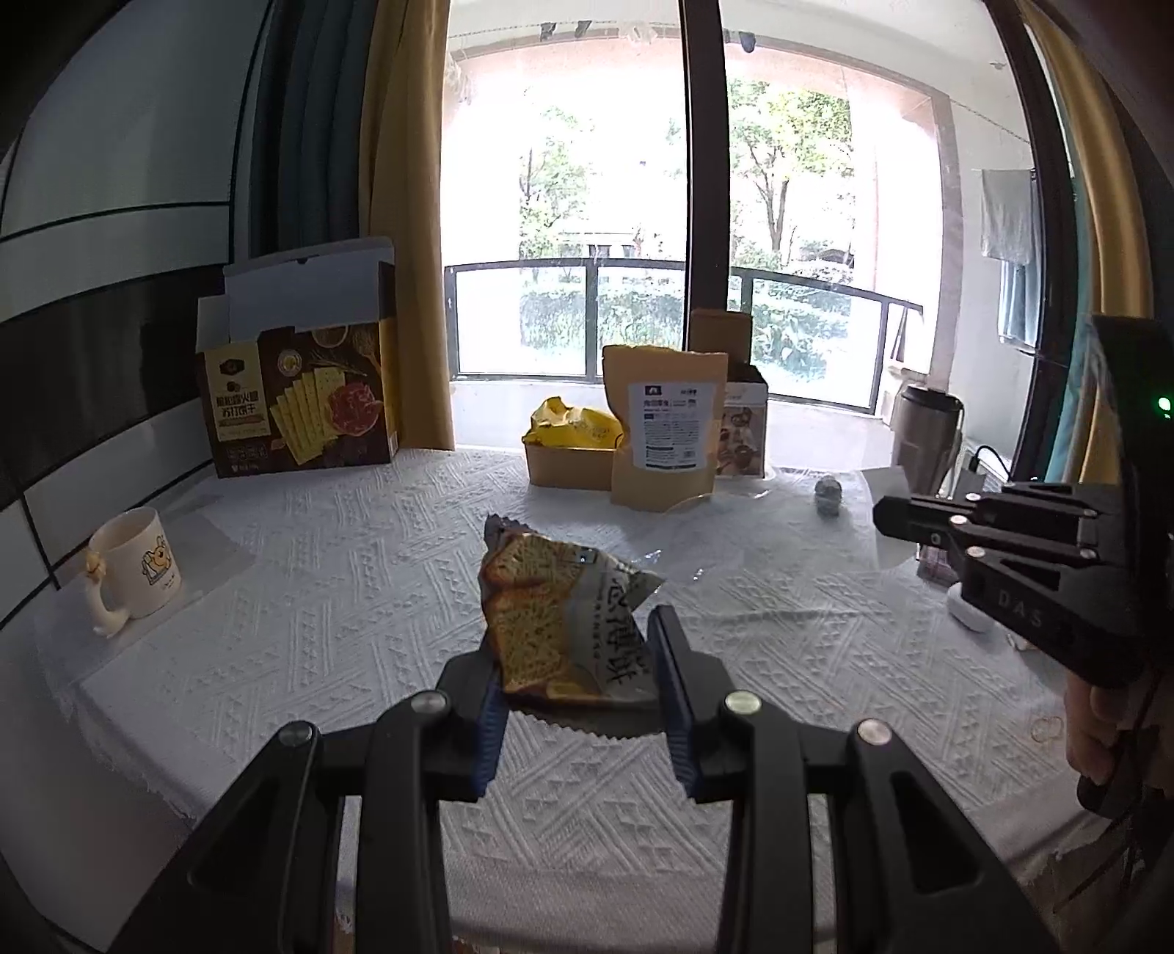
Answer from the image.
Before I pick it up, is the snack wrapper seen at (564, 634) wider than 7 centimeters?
No
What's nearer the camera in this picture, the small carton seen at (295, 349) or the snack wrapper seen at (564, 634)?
The snack wrapper
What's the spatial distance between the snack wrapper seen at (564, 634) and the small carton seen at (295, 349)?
Around 0.633 meters
